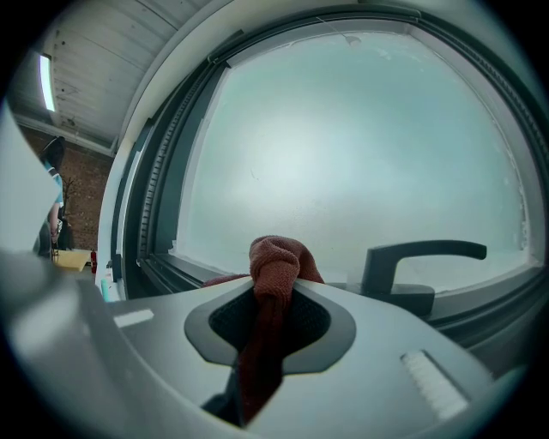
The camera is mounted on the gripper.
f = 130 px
Tell me the distance between the camera and the dark red cloth seen at (274, 267). Report lengths in cm. Just the number. Answer: 8.7
Tell me the distance between the camera and pixel (296, 189). Report lengths in cm. Just the number. Answer: 16.4
Tell me the distance between the camera and pixel (175, 172). Report lengths in cm. Just the number. Answer: 26.8
